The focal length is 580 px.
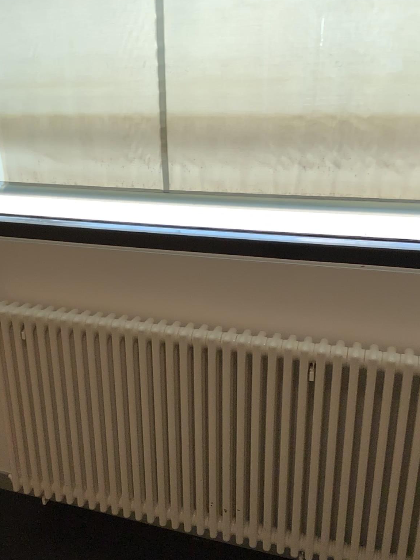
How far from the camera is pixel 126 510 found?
2.08m

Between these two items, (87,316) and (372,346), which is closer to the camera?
(372,346)

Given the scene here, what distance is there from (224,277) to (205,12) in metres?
0.80

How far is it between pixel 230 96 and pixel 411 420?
1091mm

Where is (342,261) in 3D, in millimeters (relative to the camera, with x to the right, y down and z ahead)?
(370, -52, 1649)

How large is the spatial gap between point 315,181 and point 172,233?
47cm

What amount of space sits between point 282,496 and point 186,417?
1.28 ft

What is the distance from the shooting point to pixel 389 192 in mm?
1749

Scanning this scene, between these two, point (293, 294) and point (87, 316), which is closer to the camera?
point (293, 294)

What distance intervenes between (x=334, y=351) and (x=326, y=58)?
834mm

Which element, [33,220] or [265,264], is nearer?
[265,264]

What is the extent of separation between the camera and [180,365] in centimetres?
181

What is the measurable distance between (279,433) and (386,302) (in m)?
0.51

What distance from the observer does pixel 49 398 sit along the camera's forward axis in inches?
80.1

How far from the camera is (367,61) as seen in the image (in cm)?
166

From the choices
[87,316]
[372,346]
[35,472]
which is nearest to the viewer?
[372,346]

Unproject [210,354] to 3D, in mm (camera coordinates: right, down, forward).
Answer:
(3, 226, 1765)

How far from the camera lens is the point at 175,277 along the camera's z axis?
1.83 meters

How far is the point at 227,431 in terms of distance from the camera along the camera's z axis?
5.99ft

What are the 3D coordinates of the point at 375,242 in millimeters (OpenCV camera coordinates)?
(468, -107, 1677)

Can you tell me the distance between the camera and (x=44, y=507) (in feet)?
7.27

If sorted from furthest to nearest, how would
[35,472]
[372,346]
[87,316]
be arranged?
1. [35,472]
2. [87,316]
3. [372,346]

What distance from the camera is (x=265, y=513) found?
1.88 meters
